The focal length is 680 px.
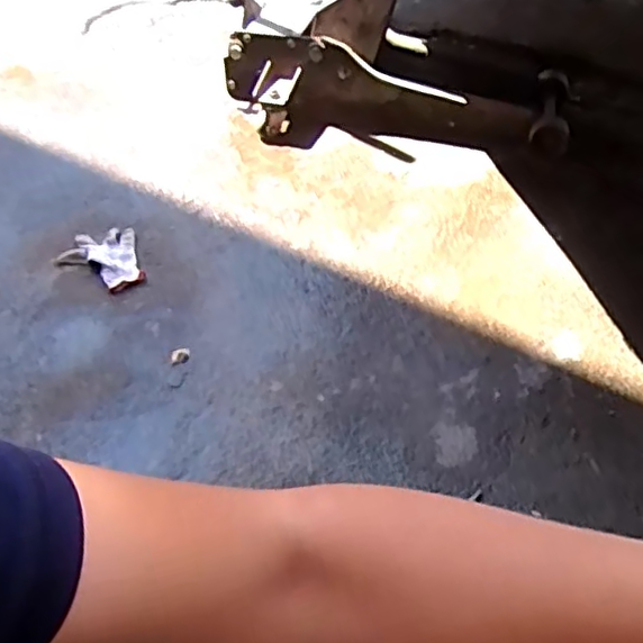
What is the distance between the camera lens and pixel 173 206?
4.337 ft

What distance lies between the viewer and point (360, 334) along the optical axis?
108.1 cm

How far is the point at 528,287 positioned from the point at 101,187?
2.759 ft

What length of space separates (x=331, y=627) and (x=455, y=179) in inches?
44.82

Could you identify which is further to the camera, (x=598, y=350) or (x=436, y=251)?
(x=436, y=251)

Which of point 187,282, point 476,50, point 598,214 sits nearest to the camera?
point 187,282

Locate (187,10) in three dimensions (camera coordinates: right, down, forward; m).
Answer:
(-0.418, -0.968, 2.130)

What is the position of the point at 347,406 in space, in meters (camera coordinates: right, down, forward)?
(0.038, 0.121, 0.977)

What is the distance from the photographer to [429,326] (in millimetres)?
1078

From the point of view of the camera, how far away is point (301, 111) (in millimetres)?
1444

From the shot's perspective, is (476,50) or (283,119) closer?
(283,119)

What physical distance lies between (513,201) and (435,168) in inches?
6.99

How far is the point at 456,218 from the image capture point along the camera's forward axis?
126.9 cm

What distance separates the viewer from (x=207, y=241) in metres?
1.257

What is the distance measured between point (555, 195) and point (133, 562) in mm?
1241

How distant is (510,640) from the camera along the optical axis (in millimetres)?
311

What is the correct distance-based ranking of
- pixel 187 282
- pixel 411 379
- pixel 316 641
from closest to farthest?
pixel 316 641
pixel 411 379
pixel 187 282

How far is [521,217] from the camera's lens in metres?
1.262

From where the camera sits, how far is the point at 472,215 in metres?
1.270

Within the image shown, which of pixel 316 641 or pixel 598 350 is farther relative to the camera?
pixel 598 350

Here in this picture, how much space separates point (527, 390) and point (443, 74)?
826 millimetres

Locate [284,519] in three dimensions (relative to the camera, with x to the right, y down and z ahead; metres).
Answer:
(-0.017, 0.094, 0.323)

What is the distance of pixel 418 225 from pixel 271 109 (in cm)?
43.8
